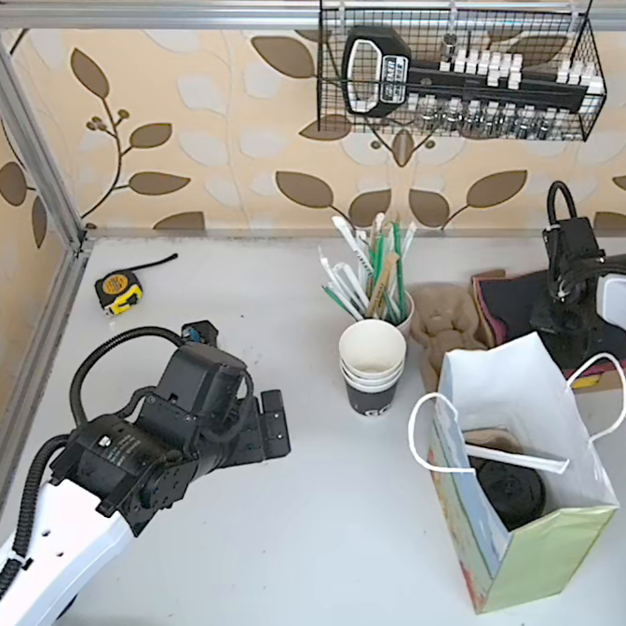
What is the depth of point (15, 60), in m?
1.010
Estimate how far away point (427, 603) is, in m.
0.842
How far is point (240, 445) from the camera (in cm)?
67.5
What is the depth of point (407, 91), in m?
0.873
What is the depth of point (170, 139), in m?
1.113
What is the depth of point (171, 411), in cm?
55.6
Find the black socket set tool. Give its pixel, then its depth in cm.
(380, 77), 85.8 cm
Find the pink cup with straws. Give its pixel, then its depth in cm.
(378, 289), 93.4 cm
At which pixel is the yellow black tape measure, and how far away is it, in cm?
(115, 292), 111.0 cm
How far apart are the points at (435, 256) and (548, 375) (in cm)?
50.0
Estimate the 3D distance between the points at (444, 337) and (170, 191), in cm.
54.9
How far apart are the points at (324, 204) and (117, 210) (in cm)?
37.3
